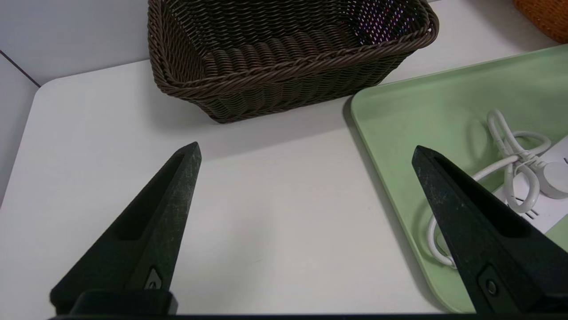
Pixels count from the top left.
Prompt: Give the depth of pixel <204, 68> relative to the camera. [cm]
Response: 40.7 centimetres from the camera.

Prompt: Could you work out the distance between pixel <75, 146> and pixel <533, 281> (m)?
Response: Close to 0.450 metres.

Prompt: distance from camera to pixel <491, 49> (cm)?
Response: 41.0 centimetres from the camera.

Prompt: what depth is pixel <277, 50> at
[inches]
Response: Roughly 16.5 inches from the viewpoint.

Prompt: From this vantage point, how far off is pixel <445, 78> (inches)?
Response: 14.9 inches or so.

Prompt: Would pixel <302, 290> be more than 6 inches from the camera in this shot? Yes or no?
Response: yes

